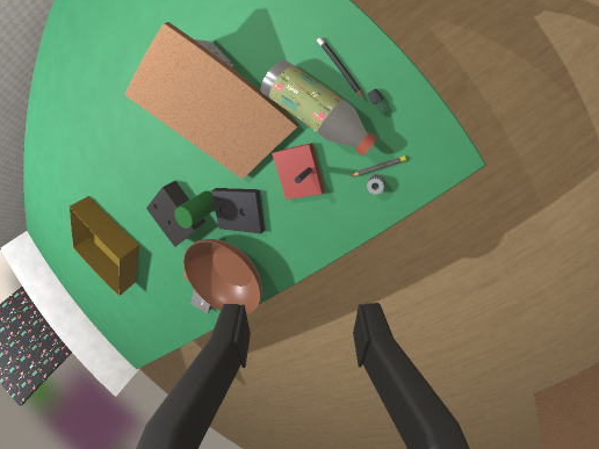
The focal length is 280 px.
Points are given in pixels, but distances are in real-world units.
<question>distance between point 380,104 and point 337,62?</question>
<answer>~0.08 m.</answer>
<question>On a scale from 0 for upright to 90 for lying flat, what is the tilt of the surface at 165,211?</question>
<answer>~90°.</answer>
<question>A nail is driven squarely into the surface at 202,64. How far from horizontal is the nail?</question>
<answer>~67°.</answer>
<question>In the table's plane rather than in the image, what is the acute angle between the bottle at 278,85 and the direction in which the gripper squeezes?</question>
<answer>~34°.</answer>
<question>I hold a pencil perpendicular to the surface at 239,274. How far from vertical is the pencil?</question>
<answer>~0°.</answer>
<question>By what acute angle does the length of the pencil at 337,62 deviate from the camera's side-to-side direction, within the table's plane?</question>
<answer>~53°.</answer>
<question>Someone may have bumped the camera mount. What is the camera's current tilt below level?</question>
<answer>~57°.</answer>
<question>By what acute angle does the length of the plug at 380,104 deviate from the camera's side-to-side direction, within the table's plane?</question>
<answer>~55°.</answer>
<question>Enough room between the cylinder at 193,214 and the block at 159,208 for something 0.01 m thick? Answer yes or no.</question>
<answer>Yes.</answer>
